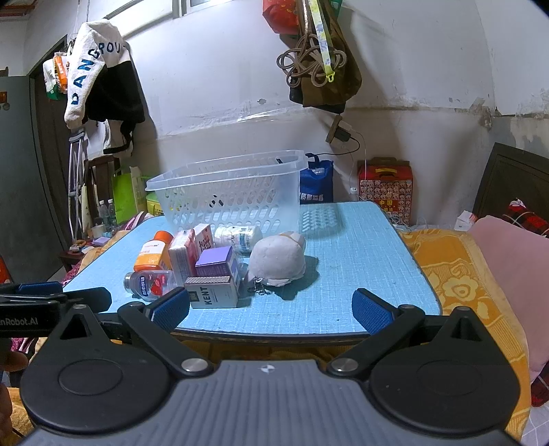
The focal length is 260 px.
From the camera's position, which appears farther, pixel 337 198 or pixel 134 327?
pixel 337 198

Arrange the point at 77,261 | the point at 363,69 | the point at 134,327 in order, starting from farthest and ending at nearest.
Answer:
1. the point at 77,261
2. the point at 363,69
3. the point at 134,327

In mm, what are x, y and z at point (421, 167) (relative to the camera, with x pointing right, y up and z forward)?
(715, 297, 1048)

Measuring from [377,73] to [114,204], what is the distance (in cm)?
154.4

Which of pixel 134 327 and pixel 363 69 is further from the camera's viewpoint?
pixel 363 69

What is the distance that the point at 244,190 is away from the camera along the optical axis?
0.39 metres

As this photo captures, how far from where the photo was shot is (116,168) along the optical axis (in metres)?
1.36

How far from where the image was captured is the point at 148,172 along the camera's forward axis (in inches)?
53.65

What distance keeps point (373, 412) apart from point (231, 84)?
4.261 ft

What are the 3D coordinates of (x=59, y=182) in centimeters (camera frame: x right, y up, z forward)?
(-202.4, 44.8, 177.8)

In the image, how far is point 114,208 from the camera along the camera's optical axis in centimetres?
127.9

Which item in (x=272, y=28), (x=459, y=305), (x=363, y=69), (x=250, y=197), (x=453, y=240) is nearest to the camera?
(x=250, y=197)

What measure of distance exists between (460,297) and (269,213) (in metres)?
0.53

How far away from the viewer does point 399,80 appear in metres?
0.91

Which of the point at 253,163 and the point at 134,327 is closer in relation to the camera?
the point at 134,327

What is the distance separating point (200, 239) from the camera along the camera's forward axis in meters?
0.37

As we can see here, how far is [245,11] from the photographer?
0.90 meters

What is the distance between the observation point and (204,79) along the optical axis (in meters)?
1.09

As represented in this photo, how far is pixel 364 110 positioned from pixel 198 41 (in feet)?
2.95

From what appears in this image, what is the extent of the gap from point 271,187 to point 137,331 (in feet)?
1.11

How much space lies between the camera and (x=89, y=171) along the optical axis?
139.3cm

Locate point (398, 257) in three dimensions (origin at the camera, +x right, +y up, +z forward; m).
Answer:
(0.181, -0.040, 0.333)

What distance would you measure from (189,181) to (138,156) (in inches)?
47.94
